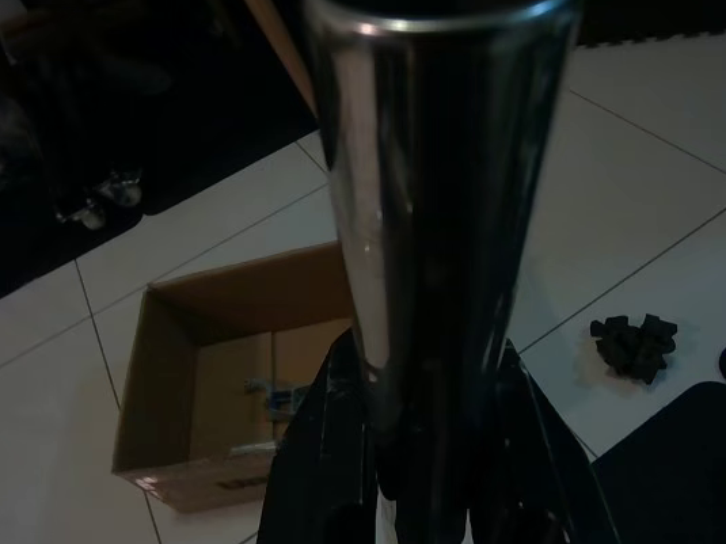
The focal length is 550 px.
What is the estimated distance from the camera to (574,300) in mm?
803

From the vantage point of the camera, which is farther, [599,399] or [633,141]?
[633,141]

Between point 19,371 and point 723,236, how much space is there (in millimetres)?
1192

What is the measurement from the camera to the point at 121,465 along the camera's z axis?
633 mm

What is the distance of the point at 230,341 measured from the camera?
88.6cm

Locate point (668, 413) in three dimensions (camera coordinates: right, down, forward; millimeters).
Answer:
(389, 180, 674)

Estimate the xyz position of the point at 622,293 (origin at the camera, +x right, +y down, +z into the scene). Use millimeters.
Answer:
(385, 32, 790)

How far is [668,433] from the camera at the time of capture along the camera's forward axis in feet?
2.166

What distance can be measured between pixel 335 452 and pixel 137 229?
3.808 ft

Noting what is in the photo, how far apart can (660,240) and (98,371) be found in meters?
0.945

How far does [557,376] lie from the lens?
2.431ft

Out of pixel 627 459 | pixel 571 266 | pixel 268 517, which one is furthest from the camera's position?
pixel 571 266

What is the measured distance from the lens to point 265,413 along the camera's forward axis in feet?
2.605

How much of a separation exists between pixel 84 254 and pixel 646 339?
1038 millimetres

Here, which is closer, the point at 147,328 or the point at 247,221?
the point at 147,328

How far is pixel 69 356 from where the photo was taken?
0.949 m

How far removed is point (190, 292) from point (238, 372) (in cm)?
14.9

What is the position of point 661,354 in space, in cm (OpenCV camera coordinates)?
(38.4, 10.6, 68.0)

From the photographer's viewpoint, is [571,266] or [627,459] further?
[571,266]

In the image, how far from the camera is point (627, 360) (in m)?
0.690

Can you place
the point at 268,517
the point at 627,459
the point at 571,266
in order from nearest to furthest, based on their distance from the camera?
the point at 268,517 → the point at 627,459 → the point at 571,266

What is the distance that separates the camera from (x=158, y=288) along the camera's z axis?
780 mm

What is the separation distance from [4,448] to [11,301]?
1.062 feet
